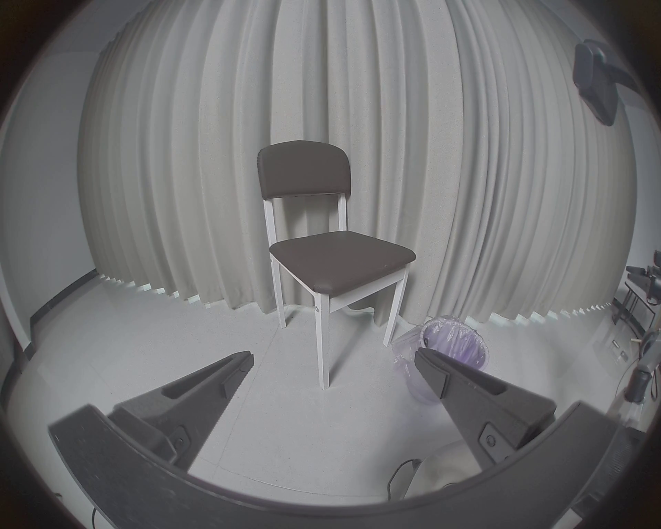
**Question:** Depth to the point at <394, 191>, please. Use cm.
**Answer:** 59.2 centimetres

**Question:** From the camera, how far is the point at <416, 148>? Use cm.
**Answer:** 52.9 centimetres

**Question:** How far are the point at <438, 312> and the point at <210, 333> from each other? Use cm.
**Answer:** 117.0 centimetres

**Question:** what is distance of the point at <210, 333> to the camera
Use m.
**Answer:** 0.763 metres

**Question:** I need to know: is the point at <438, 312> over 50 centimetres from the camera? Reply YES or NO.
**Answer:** YES

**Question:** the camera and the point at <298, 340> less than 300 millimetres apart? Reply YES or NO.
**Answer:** NO

